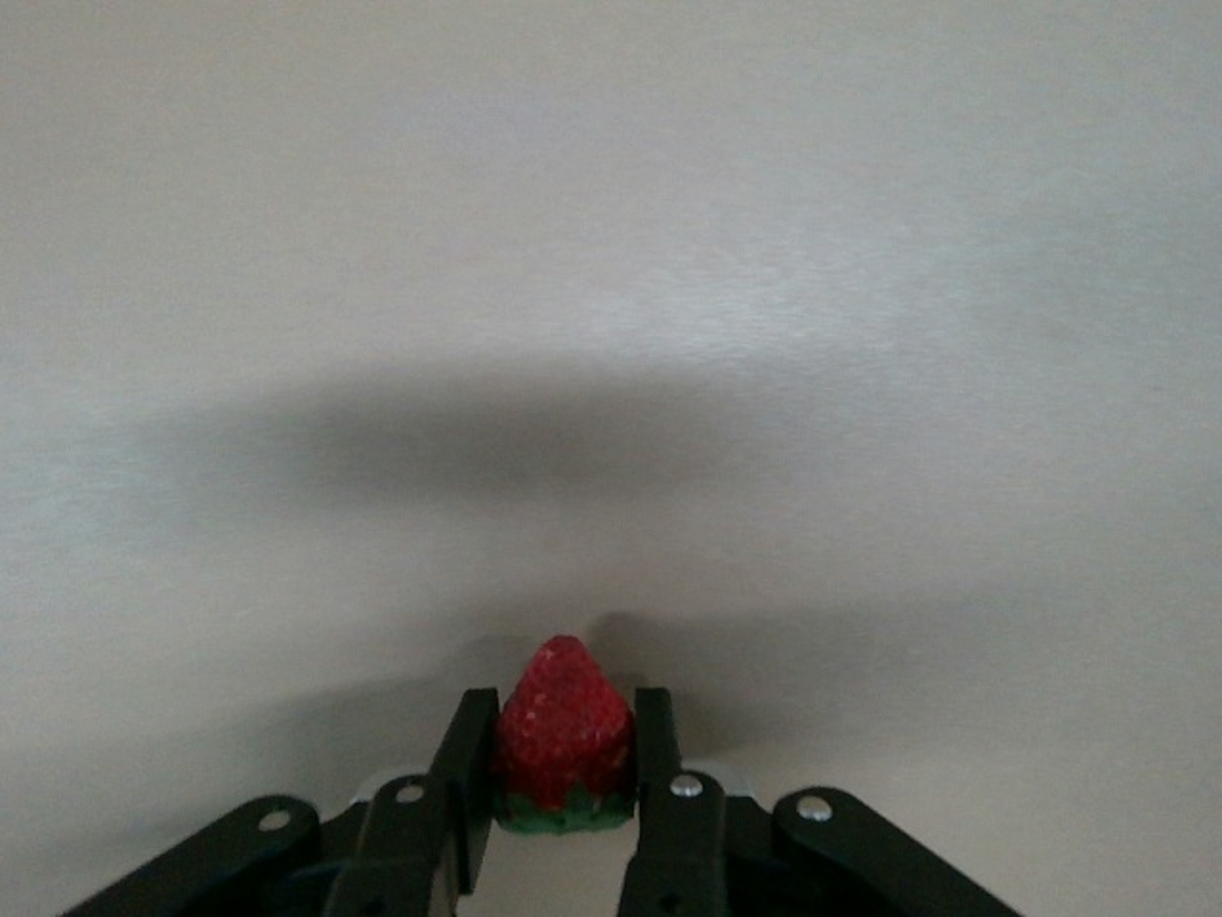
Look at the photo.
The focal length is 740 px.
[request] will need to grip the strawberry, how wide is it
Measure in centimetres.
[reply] 2.6
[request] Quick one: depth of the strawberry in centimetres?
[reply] 13.5
